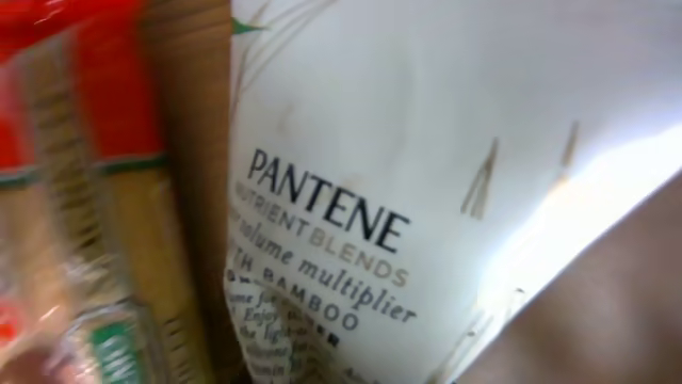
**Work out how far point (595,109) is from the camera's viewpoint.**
19.7 centimeters

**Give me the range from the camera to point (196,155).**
16.2 centimeters

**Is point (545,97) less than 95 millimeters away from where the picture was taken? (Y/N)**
N

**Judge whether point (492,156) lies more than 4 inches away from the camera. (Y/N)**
Y

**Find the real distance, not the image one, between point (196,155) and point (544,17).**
20.6 centimeters

